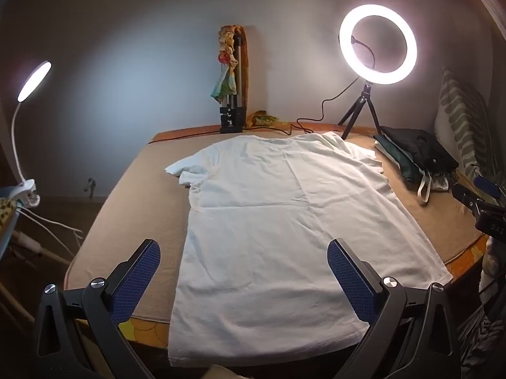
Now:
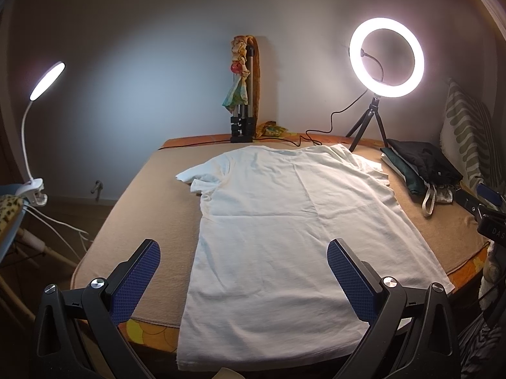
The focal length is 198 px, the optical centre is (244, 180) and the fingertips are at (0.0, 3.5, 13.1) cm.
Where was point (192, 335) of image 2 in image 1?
[183, 330]
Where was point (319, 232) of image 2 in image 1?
[310, 222]
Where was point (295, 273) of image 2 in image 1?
[287, 264]
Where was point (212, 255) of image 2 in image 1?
[201, 247]
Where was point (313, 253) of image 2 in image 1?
[305, 243]
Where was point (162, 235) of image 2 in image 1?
[151, 229]
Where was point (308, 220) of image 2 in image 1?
[300, 209]
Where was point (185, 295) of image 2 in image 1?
[175, 289]
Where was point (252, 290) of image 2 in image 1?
[243, 282]
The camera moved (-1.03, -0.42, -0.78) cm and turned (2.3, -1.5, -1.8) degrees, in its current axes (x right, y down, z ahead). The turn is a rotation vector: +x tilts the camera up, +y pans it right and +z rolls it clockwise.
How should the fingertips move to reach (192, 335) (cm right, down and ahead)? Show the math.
Same point in image 1: (183, 330)
Lens distortion: too large to triangulate
Estimated depth ≈ 17.0 cm
Right of the camera ≈ -5.9 cm
Down from the camera ≈ 17.8 cm
Offset = (right, down, depth) - fingertips = (-5.9, 17.8, 17.0) - (0.0, 3.5, 13.1) = (-5.9, 14.3, 3.9) cm
Between the fingers? no
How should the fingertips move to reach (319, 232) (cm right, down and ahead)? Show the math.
Same point in image 1: (310, 222)
Lens distortion: small
Corrected for the turn = (310, 222) rotated by (-2.3, 1.5, 1.8) degrees = (315, 233)
Shift in x = 315 - 319 = -4 px, too small to triangulate
Estimated depth ≈ 29.8 cm
Right of the camera ≈ 12.2 cm
Down from the camera ≈ 8.5 cm
Offset = (right, down, depth) - fingertips = (12.2, 8.5, 29.8) - (0.0, 3.5, 13.1) = (12.2, 5.0, 16.7) cm
Between the fingers? no
